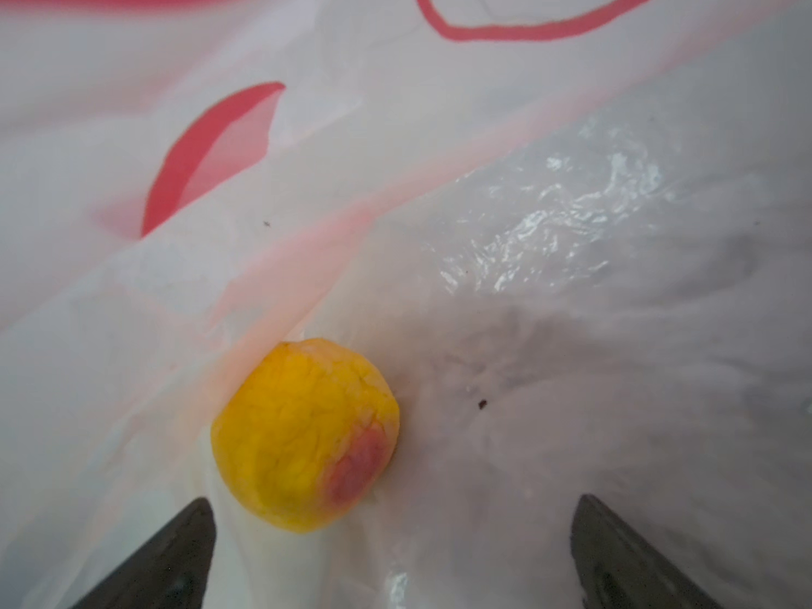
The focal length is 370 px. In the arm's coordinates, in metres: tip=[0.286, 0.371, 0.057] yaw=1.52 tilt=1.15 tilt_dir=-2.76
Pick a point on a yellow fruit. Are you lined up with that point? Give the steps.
Yellow fruit: at (305, 430)
Where the gripper would land if lowered straight down: (467, 517)
Error right in the image ≈ -0.020 m
Error up in the image ≈ 0.021 m
Image right, in the arm's axes = (cos(yaw), sin(yaw)) = (cos(1.52), sin(1.52)) = (0.051, 0.999)
Image up, in the arm's axes = (-sin(yaw), cos(yaw)) = (-0.999, 0.051)
Move = error right * image right + error up * image up = -0.020 * (0.051, 0.999) + 0.021 * (-0.999, 0.051) = (-0.022, -0.019) m
New position = tip + move = (0.286, 0.371) + (-0.022, -0.019) = (0.264, 0.352) m
Distance to move = sqrt((-0.022)^2 + (-0.019)^2) = 0.029 m
Lined up (within 0.02 m)? 0.029 >= 0.02, so no
